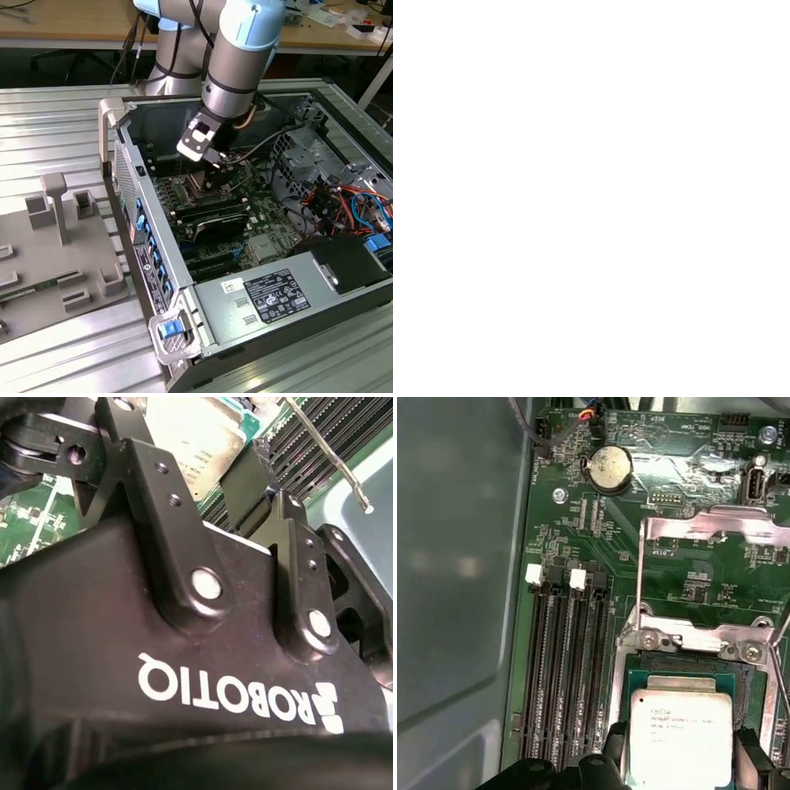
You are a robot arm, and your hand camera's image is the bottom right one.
> How far would I have to move to get from the cpu at <681, 737> to the spot at pixel <687, 629> in a straight line?
(A) 17.2 cm
(B) 7.1 cm
(C) 4.5 cm
(D) 11.1 cm
C
> How far from the camera would you say the lever at <781, 684> is?
(A) 15.3 cm
(B) 24.0 cm
A
> How far into the scene is the spot at pixel <654, 762>, counting from the camera?
(A) 14.1 cm
(B) 6.4 cm
A
> What depth does the camera see the cover at <729, 528> at?
(A) 24.0 cm
(B) 5.6 cm
(C) 49.7 cm
(D) 11.6 cm
D
> Of the two, the cpu at <681, 737> and the spot at pixel <621, 560>, which is closest to the camera?
(A) the cpu at <681, 737>
(B) the spot at pixel <621, 560>
A
> Looking at this photo, is the spot at pixel <617, 617> farther from the camera than the spot at pixel <415, 475>?
(A) No
(B) Yes
B
> Is the spot at pixel <577, 627> more distant from the camera than 39 cm?
(A) No
(B) Yes
A
> How far off is the spot at pixel <687, 629> from whoever took this picture?
(A) 15.8 cm
(B) 7.4 cm
A
